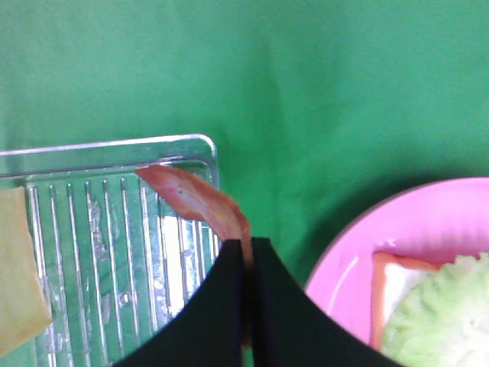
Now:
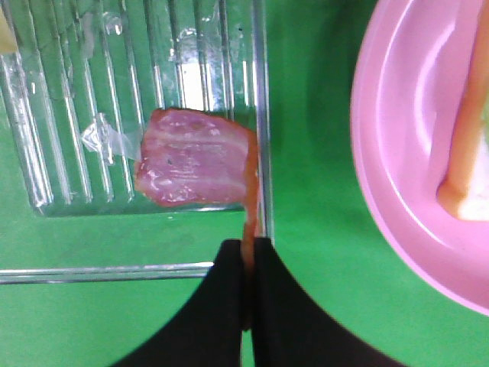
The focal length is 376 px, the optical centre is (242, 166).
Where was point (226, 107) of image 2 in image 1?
hidden
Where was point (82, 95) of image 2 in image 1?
[96, 350]
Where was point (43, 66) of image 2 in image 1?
[69, 329]
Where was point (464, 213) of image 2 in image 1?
out of view
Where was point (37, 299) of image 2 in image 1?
out of view
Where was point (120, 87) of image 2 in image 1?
[126, 342]
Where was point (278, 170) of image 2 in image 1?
out of view
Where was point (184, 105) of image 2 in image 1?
hidden
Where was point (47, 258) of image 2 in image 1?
out of view
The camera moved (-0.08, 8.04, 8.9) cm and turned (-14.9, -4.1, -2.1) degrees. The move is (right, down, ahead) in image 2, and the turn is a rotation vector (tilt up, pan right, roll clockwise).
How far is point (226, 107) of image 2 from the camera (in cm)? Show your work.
Match in image 1: hidden, so can't triangulate
Estimated depth ≈ 17.9 cm
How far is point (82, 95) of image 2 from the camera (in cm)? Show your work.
Match in image 1: (96, 350)
Lens distortion: small
Corrected for the turn = (96, 350) rotated by (14.9, 4.1, 2.1) degrees = (133, 233)
Disparity in y = 233 - 95 = 138 px
Pixels from centre = 233 - 166 = 67 px
Depth = (focal length * move down - pixels from centre * move ahead) / disparity = (376 * 8.04 - 67 * 8.9) / 138 = (3023.04 - 596.3) / 138 = 2426.74 / 138 = 17.6 cm
